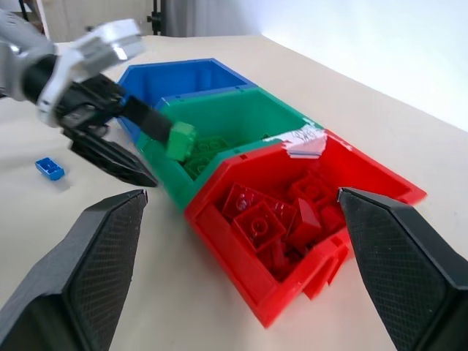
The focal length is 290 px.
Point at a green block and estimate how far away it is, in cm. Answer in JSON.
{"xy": [180, 141], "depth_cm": 27.0}
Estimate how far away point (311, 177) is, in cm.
30.3
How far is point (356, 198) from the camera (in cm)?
9.1
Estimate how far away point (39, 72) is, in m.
0.23
